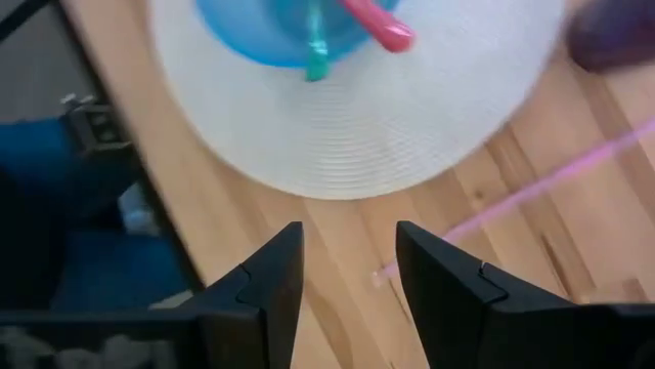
Work out whether, in its camera frame, the gripper shifts up or down to point straight at the pink-handled spoon at (394, 35).
=> Head up to aim at the pink-handled spoon at (394, 35).
Measured only along the gripper's pointing direction, how far away from the fingertips is the thin pink plastic straw at (619, 144)?
=> Approximately 0.155 m.
From the wrist camera view, is the thin pink plastic straw at (619, 144) on the gripper's left side? Return a boolean.
=> false
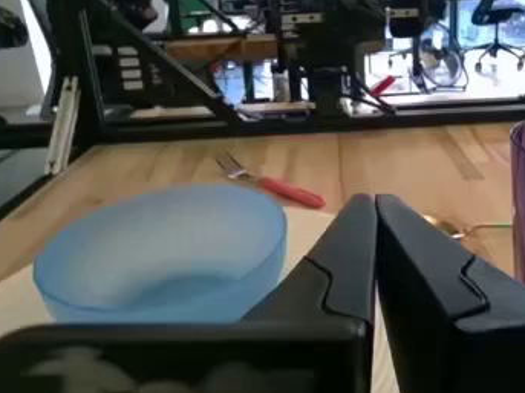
Work out whether, in its camera frame, the gripper shifts up or down to point straight at the blue bowl at (170, 259).
=> Head down to aim at the blue bowl at (170, 259).
Measured only along the gripper's pointing direction, how far away from the fingertips is the pink utensil handle at (313, 202)?
=> Approximately 0.381 m.
From the wrist camera view, is the blue bowl at (170, 259) on the gripper's left side? Return a boolean.
=> true
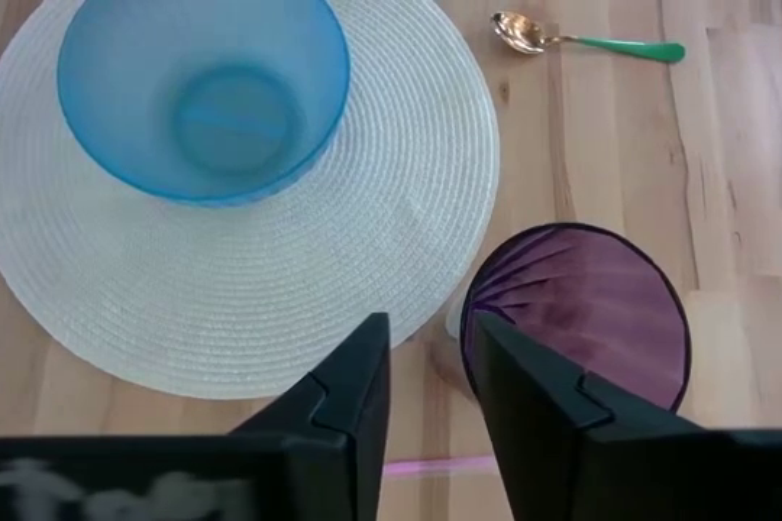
Work out whether, in its camera frame, the gripper shifts up or down to point straight at the utensil at (523, 35).
=> Head up to aim at the utensil at (523, 35).
Measured only along the gripper's pointing direction, how far away from the fingertips is the bowl at (204, 80)?
=> Approximately 0.276 m.
From the wrist camera view, is the utensil at (523, 35) on the gripper's left side? Return a boolean.
=> false
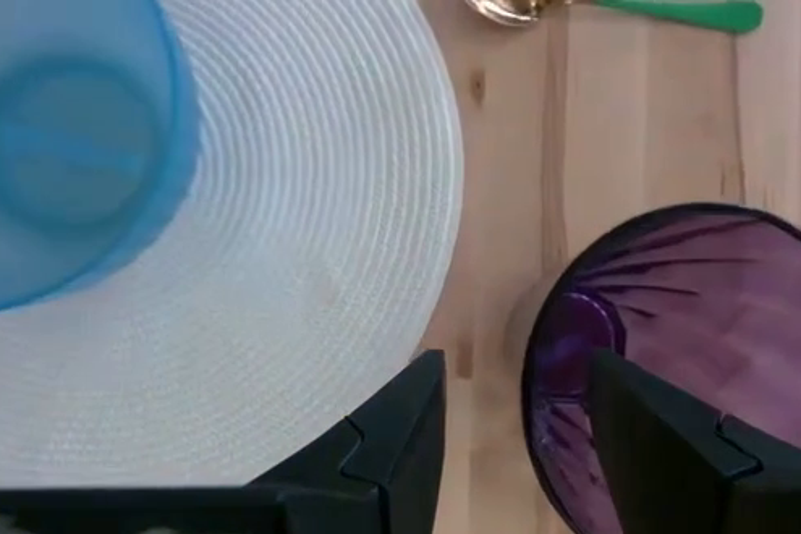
Work out whether, in its camera frame, the gripper shifts up or down to point straight at the blue bowl at (80, 94).
=> Head up to aim at the blue bowl at (80, 94).
Measured only along the gripper's pointing direction, how far away from the fingertips is the blue bowl at (80, 94)?
=> Approximately 0.185 m.
From the wrist camera view, is the blue bowl at (80, 94) on the gripper's left side? Return a boolean.
=> true
